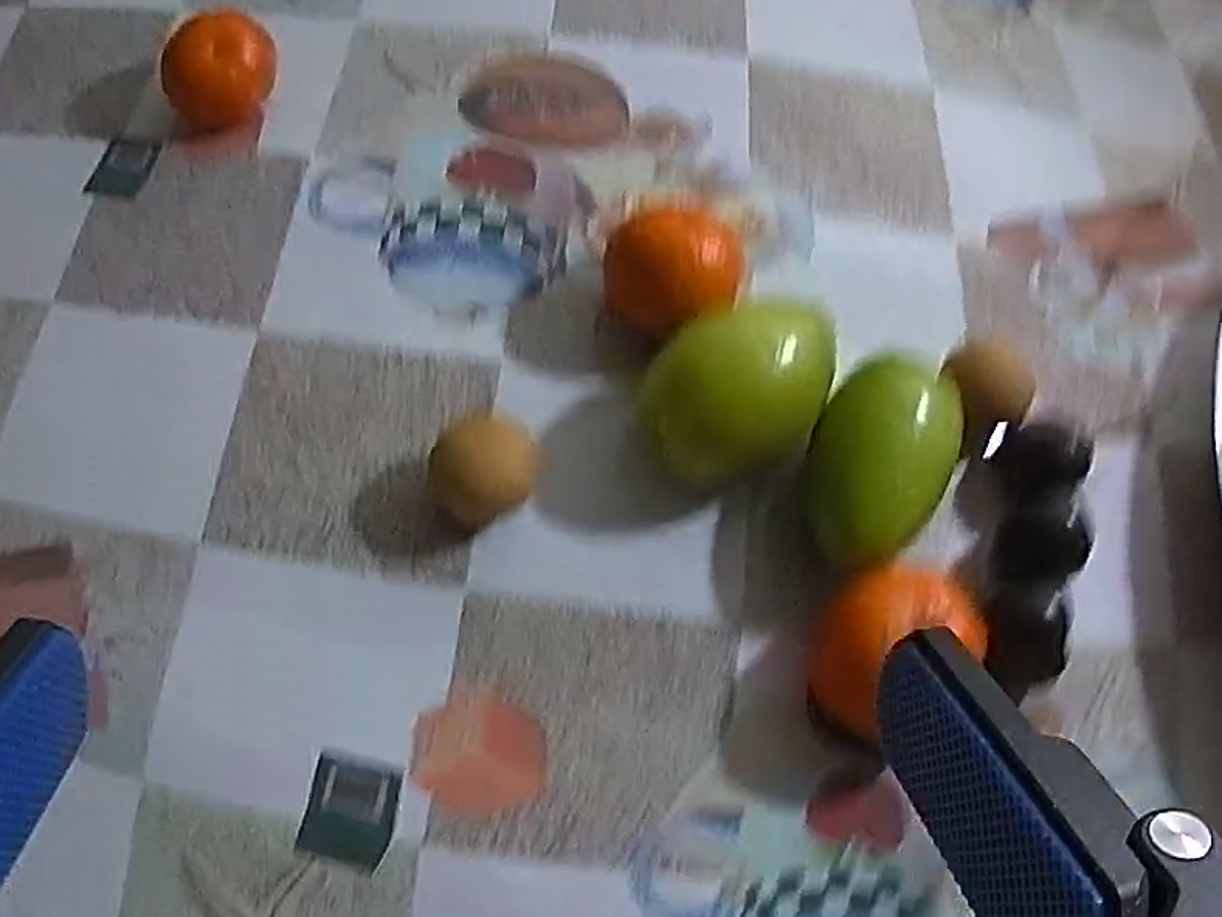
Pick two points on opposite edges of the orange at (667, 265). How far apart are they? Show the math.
Real size ~ 3.8 cm
Edges: (603, 297), (737, 231)
Apparent size = sqrt((737 - 603)**2 + (297 - 231)**2) = 149 px
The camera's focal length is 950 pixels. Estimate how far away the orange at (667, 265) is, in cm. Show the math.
Depth = focal length * real size / apparent size = 950 * 3.8 / 149 = 24.2 cm
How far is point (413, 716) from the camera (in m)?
0.20
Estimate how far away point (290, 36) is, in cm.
31.0
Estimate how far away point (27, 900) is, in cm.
18.0
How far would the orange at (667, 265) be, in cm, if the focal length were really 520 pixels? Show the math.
Depth = focal length * real size / apparent size = 520 * 3.8 / 149 = 13.3 cm
